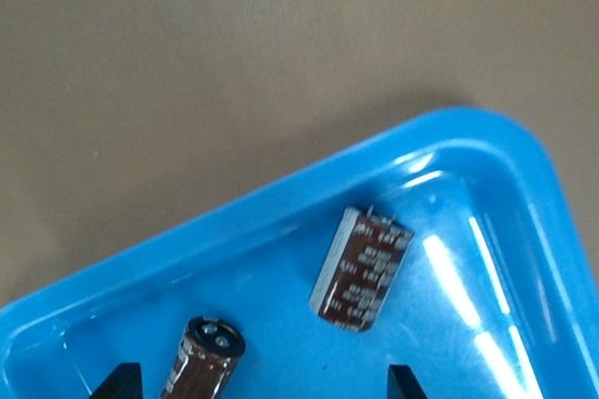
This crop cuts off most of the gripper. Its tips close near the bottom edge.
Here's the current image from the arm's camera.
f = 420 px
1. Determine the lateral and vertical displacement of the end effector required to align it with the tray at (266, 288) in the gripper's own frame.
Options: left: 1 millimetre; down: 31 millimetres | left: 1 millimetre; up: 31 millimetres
left: 1 millimetre; up: 31 millimetres
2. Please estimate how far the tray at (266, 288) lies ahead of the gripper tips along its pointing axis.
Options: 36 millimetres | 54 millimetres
36 millimetres
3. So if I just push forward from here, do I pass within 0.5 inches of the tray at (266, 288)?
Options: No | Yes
No
